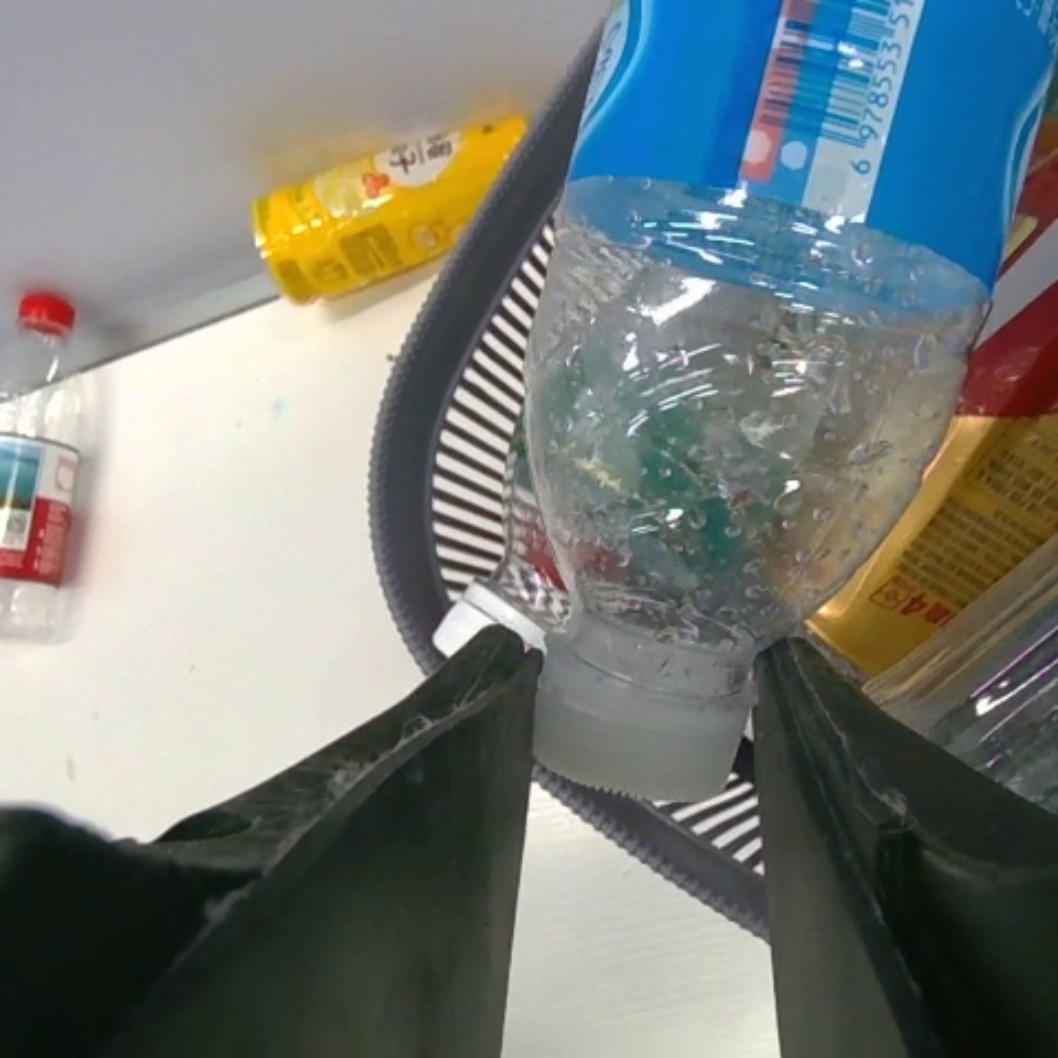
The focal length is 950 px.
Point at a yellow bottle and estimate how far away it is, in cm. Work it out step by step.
Location: (353, 225)
Opposite edges: (379, 153), (420, 262)
Size in pixels = √((420 - 379)² + (262 - 153)²) = 116 px
Real size ≈ 6.4 cm
Depth = focal length × real size / size in pixels = 950 × 6.4 / 116 = 52.4 cm
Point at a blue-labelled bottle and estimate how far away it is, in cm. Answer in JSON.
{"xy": [807, 137], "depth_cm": 10.7}
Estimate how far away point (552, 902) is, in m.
0.495
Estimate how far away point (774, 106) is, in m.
0.107
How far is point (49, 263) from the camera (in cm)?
60.2
